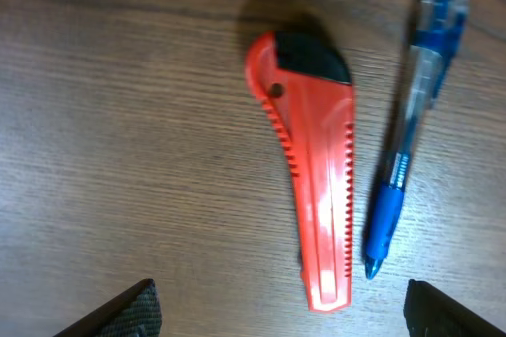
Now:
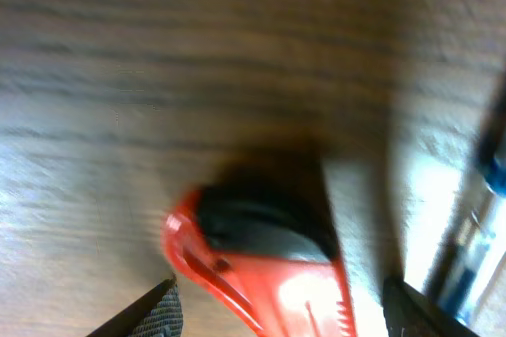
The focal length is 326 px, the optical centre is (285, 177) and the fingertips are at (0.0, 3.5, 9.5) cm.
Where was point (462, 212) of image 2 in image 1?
[401, 77]
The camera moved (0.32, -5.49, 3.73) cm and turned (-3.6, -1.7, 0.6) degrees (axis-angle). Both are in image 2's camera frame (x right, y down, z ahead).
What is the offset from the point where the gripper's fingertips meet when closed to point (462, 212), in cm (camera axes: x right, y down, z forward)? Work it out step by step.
Match in image 1: (401, 77)
Lens distortion: small
Corrected for the turn = (401, 77) rotated by (3.6, 1.7, -0.6) degrees = (414, 52)
Shift in y = 52 - 212 = -160 px
Pixels from centre = 52 - 177 = -125 px
Depth = (focal length · move down - pixels from centre · move ahead) / shift = (326 · (-5.49) - (-125) · 3.73) / (-160) = (-1789.74 - (-466.25)) / (-160) = -1323.49 / (-160) = 8.3 cm
Right of the camera = (x - centre x) · depth / focal length = (462 - 285) · 8.3 / 326 = 4.5 cm
Down from the camera = (y - centre y) · depth / focal length = (212 - 177) · 8.3 / 326 = 0.9 cm
Offset = (right, down, depth) - fingertips = (4.5, 0.9, 8.3) - (0.0, 3.5, 9.5) = (4.5, -2.6, -1.2) cm
Would closing now pinch that exact spot? no
